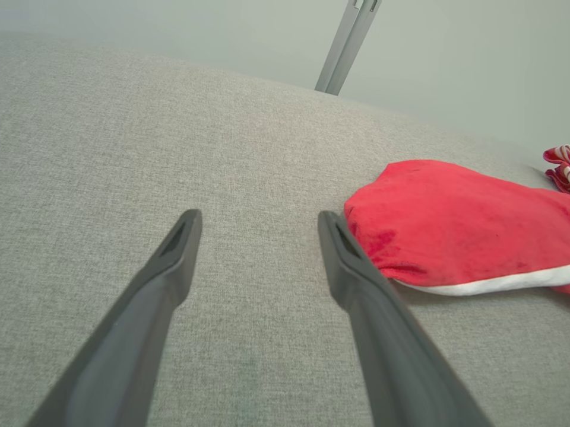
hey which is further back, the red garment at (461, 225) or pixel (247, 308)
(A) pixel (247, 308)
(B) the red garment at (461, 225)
B
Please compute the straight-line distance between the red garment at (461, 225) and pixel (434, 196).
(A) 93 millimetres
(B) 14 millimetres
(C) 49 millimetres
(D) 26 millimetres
D
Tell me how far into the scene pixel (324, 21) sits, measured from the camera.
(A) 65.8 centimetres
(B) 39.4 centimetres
A
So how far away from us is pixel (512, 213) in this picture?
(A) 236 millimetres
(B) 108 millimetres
A
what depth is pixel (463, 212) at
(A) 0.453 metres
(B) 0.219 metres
B
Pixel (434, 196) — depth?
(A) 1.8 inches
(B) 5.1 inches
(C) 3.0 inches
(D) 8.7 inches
D
